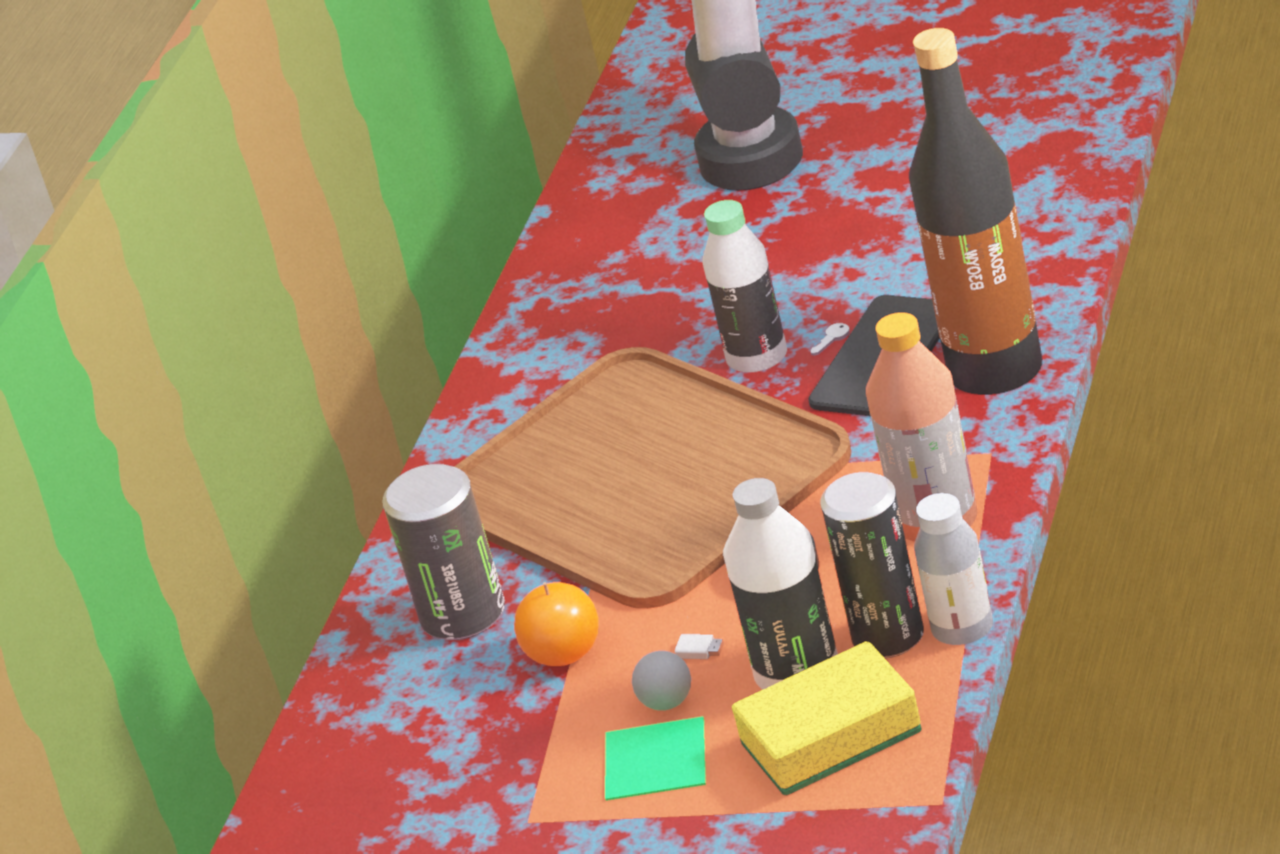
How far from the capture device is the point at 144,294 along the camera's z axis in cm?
285.8

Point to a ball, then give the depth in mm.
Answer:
[661, 680], 2605 mm

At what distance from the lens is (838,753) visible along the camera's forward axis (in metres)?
2.532

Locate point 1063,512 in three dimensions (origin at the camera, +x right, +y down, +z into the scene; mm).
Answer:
(455, 92, 3948)

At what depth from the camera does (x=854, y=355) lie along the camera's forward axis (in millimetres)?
2926

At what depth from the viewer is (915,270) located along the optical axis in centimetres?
302.0

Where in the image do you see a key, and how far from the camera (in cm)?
(831, 336), 296.2 cm

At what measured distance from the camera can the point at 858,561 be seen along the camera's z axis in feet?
8.441

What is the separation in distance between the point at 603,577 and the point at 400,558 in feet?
0.517

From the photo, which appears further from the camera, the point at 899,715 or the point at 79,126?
the point at 79,126

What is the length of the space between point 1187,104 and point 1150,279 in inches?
14.82

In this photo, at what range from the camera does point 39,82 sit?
17.157 feet

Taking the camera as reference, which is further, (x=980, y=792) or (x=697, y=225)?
(x=980, y=792)

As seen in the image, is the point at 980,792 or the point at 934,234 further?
the point at 980,792

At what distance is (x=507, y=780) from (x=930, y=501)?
0.359m

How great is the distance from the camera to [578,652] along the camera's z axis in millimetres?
2675

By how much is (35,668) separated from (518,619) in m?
0.356

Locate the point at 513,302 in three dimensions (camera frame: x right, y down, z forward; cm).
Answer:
(-10.7, -10.5, 310.8)

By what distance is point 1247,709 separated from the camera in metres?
3.635
